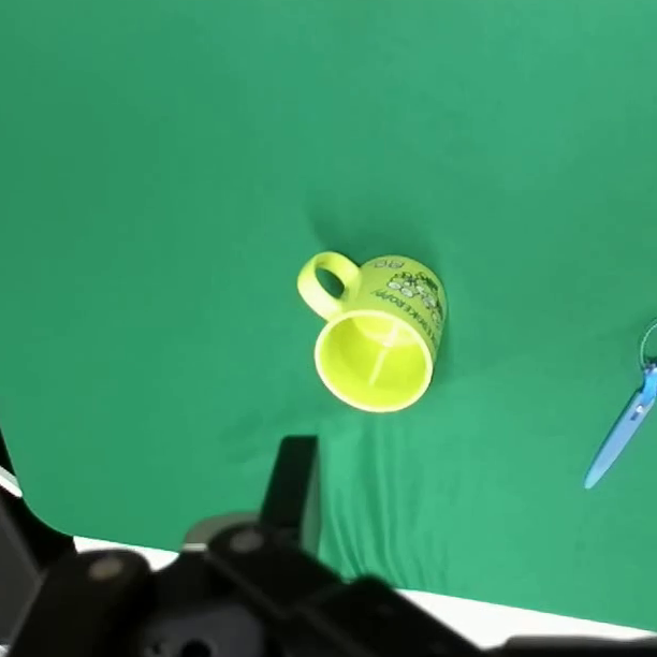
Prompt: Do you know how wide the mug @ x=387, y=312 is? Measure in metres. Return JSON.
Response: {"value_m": 0.090}

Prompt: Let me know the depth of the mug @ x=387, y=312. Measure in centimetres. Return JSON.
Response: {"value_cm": 56.7}

